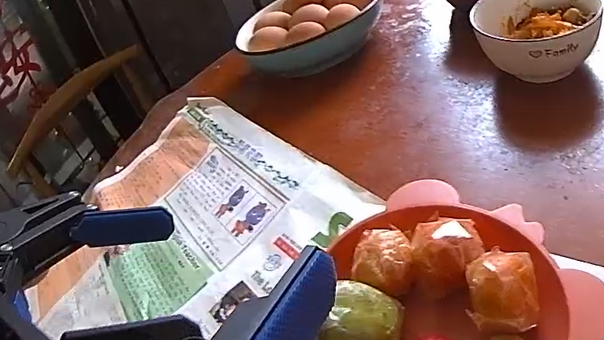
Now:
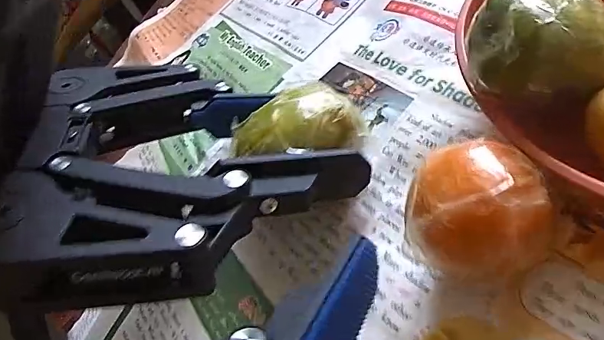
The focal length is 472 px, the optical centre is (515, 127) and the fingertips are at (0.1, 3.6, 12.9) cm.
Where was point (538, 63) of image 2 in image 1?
out of view
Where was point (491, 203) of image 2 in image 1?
out of view
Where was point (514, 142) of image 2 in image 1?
out of view
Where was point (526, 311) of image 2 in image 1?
out of view
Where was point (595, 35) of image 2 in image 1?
[366, 329]
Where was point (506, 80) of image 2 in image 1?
out of view
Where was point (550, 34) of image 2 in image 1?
[334, 332]
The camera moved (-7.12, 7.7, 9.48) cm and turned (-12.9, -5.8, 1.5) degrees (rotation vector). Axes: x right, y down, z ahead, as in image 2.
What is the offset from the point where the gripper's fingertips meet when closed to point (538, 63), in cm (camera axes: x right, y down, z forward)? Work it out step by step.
Match in image 1: out of view, so can't triangulate
Estimated depth ≈ 12.7 cm
Right of the camera = (x − centre x) × depth ÷ focal length = (538 − 515) × 12.7 ÷ 472 = 0.6 cm
Down from the camera = (y − centre y) × depth ÷ focal length = (63 − 127) × 12.7 ÷ 472 = -1.7 cm
From the fingertips = (right, down, depth) − fingertips = (0.6, -1.7, 12.7) − (0.1, 3.6, 12.9) = (0.5, -5.3, -0.2) cm
Would the fingertips close on that exact spot? no
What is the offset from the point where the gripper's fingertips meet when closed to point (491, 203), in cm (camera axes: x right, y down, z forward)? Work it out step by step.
Match in image 1: out of view, so can't triangulate
Estimated depth ≈ 11.0 cm
Right of the camera = (x − centre x) × depth ÷ focal length = (491 − 515) × 11.0 ÷ 472 = -0.6 cm
Down from the camera = (y − centre y) × depth ÷ focal length = (203 − 127) × 11.0 ÷ 472 = 1.8 cm
From the fingertips = (right, down, depth) − fingertips = (-0.6, 1.8, 11.0) − (0.1, 3.6, 12.9) = (-0.7, -1.8, -1.9) cm
Would the fingertips close on that exact spot? no
